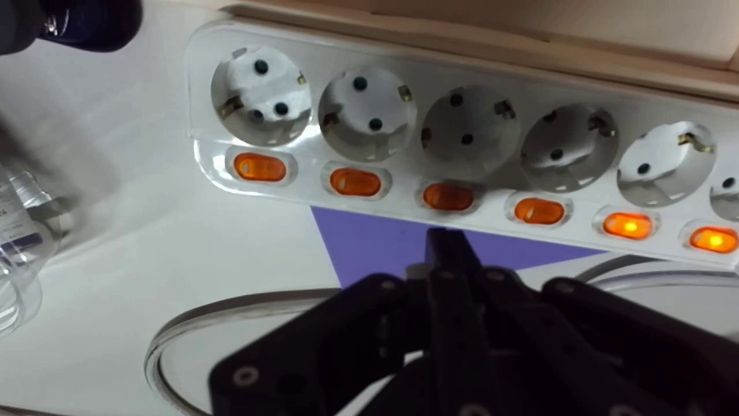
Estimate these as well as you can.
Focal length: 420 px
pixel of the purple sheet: [370, 242]
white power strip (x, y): [398, 70]
